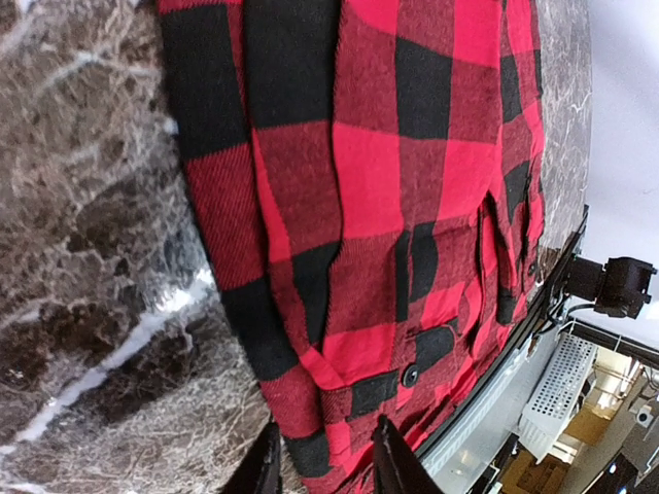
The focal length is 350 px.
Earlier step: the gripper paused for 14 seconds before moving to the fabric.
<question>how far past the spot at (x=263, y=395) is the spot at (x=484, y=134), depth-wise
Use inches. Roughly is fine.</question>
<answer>~1 inch</answer>
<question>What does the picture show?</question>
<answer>A red and black checked garment lies on a brown marbled surface, with dark gripper tips at the bottom edge and some equipment at the right.</answer>
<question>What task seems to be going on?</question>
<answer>A gripper seems to be handling or folding a piece of clothing.</answer>
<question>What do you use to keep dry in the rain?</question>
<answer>An umbrella or raincoat</answer>
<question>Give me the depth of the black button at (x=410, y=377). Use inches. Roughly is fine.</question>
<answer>~6 inches</answer>
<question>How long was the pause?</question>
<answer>14 seconds</answer>
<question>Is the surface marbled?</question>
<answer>Yes, it is.</answer>
